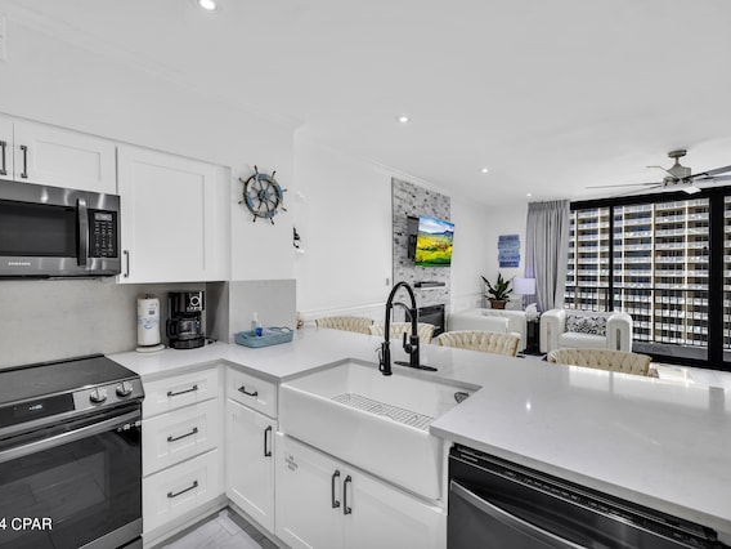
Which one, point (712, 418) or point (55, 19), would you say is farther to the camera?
point (55, 19)

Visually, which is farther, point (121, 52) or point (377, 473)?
point (121, 52)

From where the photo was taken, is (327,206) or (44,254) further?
(327,206)

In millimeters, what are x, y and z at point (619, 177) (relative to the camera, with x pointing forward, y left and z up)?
(4595, -3202, 1223)

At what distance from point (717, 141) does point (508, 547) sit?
4073mm

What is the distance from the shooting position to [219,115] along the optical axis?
2378 millimetres

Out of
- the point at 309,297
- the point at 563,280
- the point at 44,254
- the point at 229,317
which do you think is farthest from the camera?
the point at 563,280

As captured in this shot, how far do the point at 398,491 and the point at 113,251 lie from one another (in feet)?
5.73

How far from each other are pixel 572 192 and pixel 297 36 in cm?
511

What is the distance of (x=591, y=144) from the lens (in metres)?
3.43

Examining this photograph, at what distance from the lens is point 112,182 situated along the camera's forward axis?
1922 mm

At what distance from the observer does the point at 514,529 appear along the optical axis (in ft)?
3.11

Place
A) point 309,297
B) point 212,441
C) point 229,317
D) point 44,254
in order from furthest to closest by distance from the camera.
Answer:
point 309,297, point 229,317, point 212,441, point 44,254

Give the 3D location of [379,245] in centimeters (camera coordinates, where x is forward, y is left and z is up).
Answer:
(429, -16, 34)

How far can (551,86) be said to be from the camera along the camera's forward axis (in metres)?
2.32

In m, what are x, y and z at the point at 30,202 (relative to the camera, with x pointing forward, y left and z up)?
(1.65, 1.47, 0.31)

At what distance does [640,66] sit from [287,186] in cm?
233

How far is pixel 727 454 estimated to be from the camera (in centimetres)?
97

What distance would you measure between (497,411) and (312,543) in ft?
3.25

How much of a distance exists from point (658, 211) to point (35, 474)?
7.47 meters

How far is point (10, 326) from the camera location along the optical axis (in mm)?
1837

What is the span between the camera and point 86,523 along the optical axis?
1.56 metres

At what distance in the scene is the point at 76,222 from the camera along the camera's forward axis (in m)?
1.78
